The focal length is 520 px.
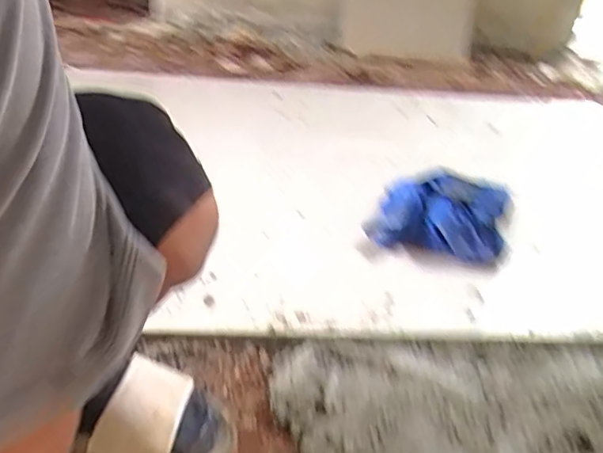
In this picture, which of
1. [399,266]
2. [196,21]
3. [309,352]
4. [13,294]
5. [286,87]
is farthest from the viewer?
[196,21]

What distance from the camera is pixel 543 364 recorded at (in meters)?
0.706

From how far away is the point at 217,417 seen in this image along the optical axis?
0.563 meters

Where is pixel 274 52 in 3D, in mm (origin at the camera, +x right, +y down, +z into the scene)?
(-122, -777, 2332)

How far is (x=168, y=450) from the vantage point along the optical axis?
51.1cm

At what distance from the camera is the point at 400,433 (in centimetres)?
57.0

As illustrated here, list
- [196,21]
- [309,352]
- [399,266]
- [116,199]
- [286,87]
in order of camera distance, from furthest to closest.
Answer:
[196,21], [286,87], [399,266], [309,352], [116,199]

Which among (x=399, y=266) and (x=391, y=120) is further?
(x=391, y=120)

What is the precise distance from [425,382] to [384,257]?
26.2 centimetres

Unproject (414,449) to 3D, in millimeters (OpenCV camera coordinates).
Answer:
(119, 236, 552)

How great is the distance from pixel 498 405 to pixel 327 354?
0.213 meters

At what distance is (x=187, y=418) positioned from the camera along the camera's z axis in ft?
1.807

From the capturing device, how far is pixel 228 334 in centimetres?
68.0

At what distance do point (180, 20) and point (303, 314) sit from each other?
6.443 ft

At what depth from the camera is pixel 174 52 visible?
2.150 metres

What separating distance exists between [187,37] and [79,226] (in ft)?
7.360

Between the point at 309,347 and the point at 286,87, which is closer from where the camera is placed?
the point at 309,347

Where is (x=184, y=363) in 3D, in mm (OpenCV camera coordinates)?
(-144, 170, 644)

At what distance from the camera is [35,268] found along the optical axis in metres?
0.198

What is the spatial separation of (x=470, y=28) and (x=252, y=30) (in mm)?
1071

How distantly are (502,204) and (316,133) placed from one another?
0.778 meters

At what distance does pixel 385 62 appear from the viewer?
218.8 centimetres

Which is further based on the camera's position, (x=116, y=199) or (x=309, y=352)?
(x=309, y=352)
